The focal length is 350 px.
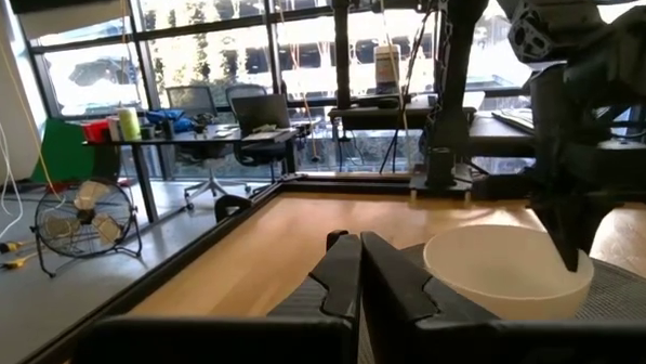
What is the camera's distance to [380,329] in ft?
0.257

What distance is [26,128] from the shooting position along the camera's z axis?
354.6 centimetres

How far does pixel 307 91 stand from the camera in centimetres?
311.8

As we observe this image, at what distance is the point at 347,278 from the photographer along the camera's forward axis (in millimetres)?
72

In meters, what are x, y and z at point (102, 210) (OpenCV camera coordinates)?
(-1.350, 0.176, 2.119)

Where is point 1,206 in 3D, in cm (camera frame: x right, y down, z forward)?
(-294.0, 22.3, 315.8)

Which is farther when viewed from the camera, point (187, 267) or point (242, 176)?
point (242, 176)

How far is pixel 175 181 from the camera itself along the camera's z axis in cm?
347.5

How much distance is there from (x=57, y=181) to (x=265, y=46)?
2.212 metres

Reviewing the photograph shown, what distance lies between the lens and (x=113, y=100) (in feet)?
11.499

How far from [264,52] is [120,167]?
5.092 feet

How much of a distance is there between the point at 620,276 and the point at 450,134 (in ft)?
1.225

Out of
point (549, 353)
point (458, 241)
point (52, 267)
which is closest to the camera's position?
point (549, 353)

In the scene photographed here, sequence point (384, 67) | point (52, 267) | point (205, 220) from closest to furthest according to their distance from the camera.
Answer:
point (384, 67) < point (52, 267) < point (205, 220)

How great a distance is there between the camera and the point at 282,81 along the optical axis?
315.2 centimetres

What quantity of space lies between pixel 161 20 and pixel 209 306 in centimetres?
355.0

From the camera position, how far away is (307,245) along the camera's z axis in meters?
0.568

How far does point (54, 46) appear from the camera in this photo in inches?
137.20

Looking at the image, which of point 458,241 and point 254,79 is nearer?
point 458,241

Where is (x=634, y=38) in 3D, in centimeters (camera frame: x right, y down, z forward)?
(26.0, -11.9, 29.4)

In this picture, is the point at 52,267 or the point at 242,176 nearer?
the point at 52,267

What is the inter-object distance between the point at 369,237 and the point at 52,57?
456.9 cm

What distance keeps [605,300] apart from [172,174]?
356.6 centimetres
